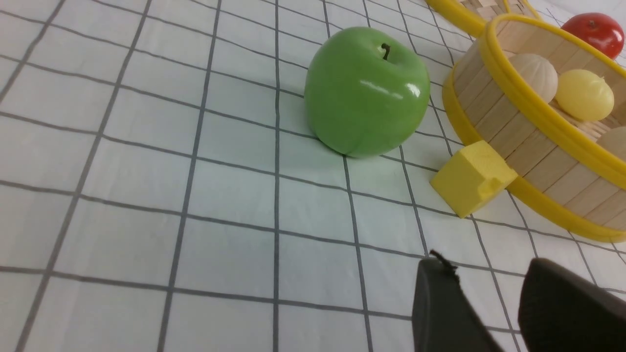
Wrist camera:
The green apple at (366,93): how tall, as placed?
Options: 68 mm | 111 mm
68 mm
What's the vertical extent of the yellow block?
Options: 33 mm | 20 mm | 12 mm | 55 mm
33 mm
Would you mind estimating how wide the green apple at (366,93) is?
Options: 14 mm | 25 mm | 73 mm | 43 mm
73 mm
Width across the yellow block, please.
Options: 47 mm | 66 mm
47 mm
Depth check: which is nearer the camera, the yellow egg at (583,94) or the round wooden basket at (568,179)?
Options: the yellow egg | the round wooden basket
the round wooden basket
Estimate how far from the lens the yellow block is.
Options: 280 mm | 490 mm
280 mm
